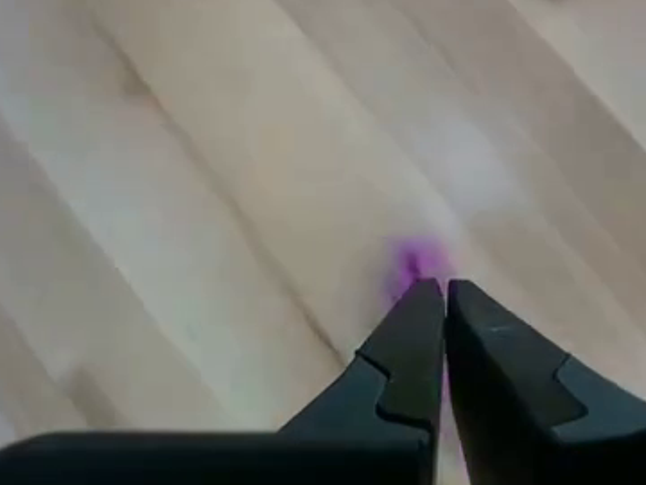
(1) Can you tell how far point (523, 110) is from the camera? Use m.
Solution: 0.134
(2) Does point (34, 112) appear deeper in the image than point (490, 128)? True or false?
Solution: true
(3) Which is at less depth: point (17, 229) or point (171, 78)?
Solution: point (171, 78)
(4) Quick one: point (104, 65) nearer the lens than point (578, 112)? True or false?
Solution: false
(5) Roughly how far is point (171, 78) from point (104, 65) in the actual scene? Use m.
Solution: 0.023
